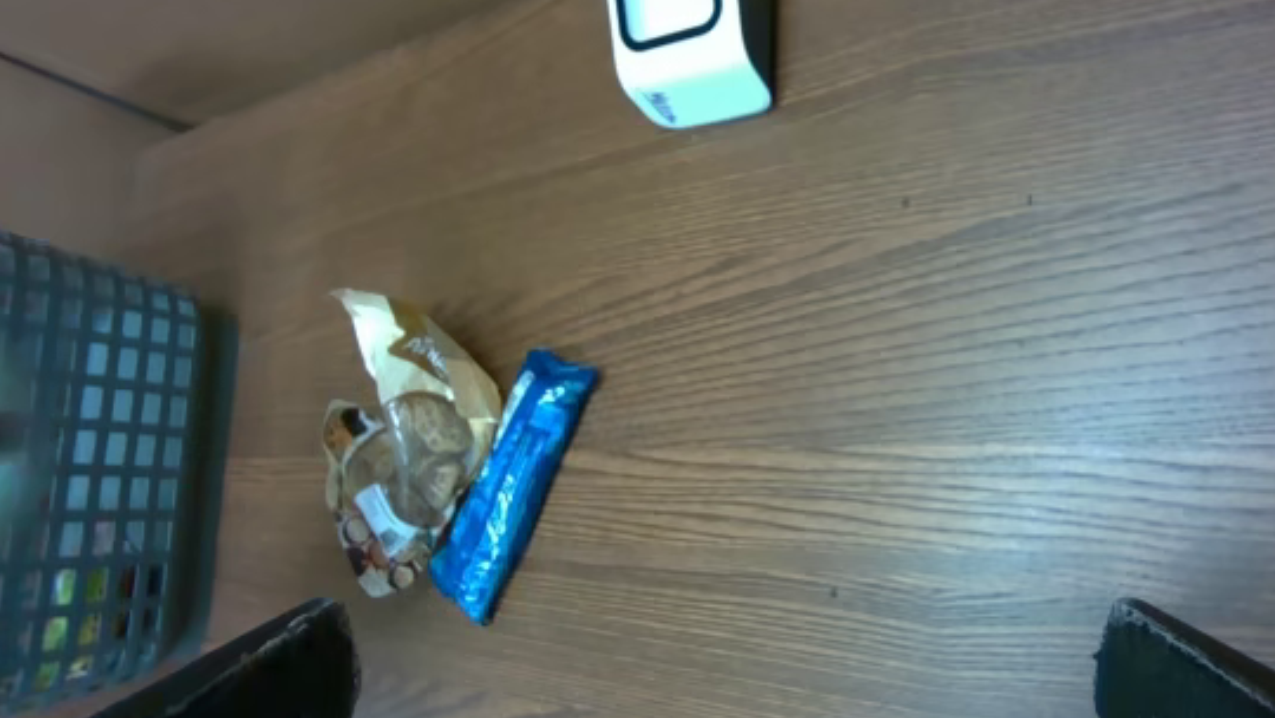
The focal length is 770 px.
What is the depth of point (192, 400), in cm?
69.9
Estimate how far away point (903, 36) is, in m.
0.452
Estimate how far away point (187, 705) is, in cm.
6.7
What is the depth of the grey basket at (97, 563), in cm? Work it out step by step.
True size: about 34.7 cm
Edge pixels: (103, 268), (103, 686)
Apparent size = 686 - 268 = 418 px
Distance from the camera = focal length * true size / apparent size = 770 * 34.7 / 418 = 63.9 cm
